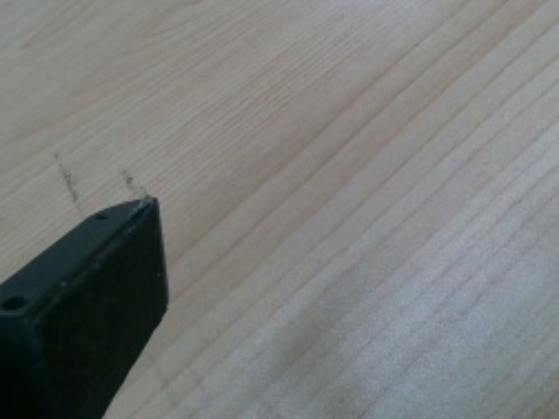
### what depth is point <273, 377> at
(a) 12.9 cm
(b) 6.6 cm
a

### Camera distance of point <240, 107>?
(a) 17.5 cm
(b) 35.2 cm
a

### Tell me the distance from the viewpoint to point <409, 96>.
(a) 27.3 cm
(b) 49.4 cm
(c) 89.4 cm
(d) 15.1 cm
d

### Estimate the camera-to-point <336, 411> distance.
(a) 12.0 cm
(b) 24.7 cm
a

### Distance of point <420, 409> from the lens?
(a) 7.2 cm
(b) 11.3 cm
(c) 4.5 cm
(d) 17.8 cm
b

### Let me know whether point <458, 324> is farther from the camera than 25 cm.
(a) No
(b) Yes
a

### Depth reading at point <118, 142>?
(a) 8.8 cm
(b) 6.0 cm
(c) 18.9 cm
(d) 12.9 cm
c

